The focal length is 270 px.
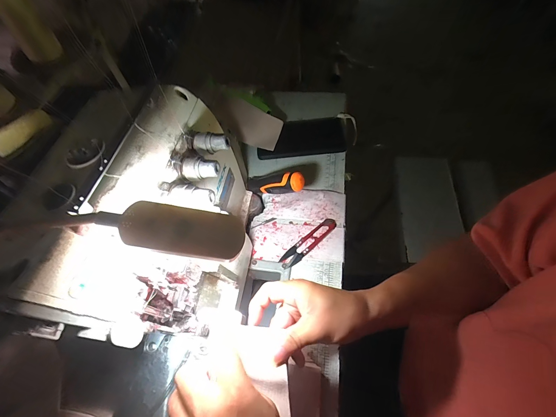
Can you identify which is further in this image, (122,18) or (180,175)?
(122,18)

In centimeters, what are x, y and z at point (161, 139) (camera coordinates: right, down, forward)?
(-10.3, -6.1, 23.9)

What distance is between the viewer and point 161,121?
0.24 meters

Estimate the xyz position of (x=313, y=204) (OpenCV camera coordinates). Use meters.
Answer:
(0.057, -0.007, 0.429)

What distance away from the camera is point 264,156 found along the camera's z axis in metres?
0.50

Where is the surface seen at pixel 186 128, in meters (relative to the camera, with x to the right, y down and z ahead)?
(-0.090, -0.079, 0.265)

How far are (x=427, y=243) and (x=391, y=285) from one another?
437mm

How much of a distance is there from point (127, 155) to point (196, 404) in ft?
0.63

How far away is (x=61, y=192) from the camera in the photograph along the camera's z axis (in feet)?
0.68

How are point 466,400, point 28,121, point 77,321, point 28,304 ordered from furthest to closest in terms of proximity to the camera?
1. point 466,400
2. point 28,121
3. point 77,321
4. point 28,304

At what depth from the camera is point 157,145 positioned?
23.4 cm

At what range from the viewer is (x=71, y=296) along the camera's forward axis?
0.542 ft

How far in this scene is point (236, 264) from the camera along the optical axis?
0.33 metres

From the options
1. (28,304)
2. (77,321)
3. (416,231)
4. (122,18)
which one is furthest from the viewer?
(416,231)

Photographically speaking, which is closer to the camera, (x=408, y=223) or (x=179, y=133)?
(x=179, y=133)

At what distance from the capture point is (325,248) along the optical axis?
1.318 ft

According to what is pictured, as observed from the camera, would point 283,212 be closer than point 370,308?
No

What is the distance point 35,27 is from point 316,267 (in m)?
0.54

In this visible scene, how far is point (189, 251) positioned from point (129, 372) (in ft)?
0.51

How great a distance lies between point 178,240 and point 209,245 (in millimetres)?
20

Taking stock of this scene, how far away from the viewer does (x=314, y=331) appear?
0.24 metres

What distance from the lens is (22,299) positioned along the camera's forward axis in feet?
0.47

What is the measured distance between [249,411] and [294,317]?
0.10 m
